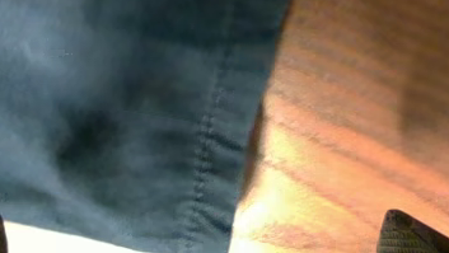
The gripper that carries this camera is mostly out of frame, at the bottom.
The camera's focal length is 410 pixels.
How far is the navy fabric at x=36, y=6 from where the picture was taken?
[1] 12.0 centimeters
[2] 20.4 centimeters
1
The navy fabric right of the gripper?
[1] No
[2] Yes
1
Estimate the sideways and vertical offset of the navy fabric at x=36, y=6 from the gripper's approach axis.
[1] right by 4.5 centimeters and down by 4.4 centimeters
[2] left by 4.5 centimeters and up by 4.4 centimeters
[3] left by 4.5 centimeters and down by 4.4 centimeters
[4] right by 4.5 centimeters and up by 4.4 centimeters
2
